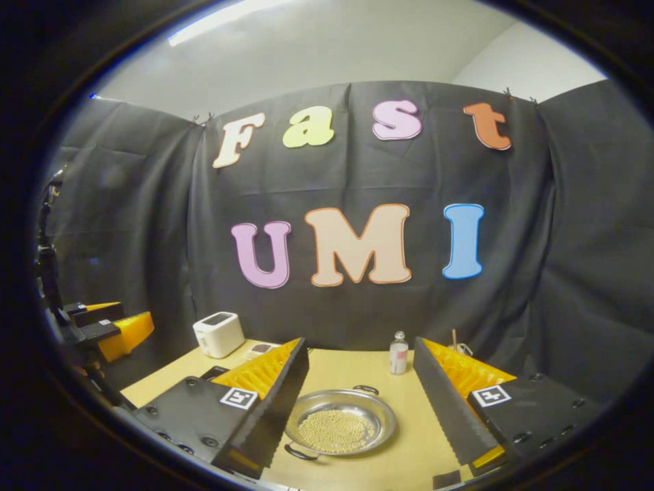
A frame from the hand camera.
The photo places the spot at pixel (x=441, y=245) at a depth of 0.719 m.
The photo places the spot at pixel (x=210, y=264) at a depth of 0.912 m.
The distance separating the spot at pixel (x=399, y=372) and the spot at pixel (x=380, y=359) is roughly 0.138 m.
The camera depth at the spot at pixel (x=399, y=372) is 0.591 m.
The distance from the camera to the spot at pixel (x=210, y=236) minus the distance to the spot at pixel (x=380, y=359) comes out to 0.182 m.
In this image, the depth of the spot at pixel (x=306, y=221) is roughly 0.812 m.
